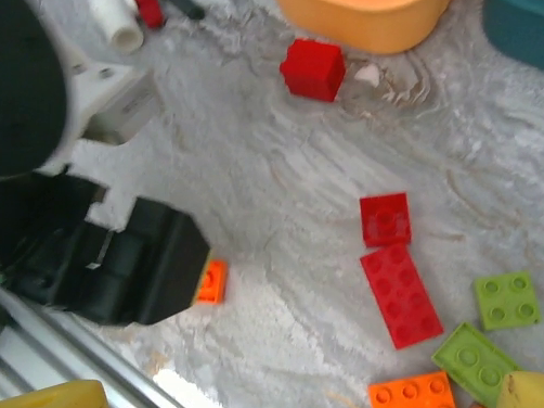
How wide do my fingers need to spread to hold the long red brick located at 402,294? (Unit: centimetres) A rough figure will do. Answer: 3 centimetres.
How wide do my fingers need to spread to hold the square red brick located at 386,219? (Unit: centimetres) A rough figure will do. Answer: 3 centimetres.
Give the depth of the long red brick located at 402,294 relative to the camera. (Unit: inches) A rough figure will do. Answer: 11 inches.
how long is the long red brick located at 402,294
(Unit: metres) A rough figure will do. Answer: 0.06 metres.
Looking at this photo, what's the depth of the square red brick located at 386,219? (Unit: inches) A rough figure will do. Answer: 11 inches.
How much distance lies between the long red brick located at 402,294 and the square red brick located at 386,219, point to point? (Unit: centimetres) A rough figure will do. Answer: 5 centimetres.
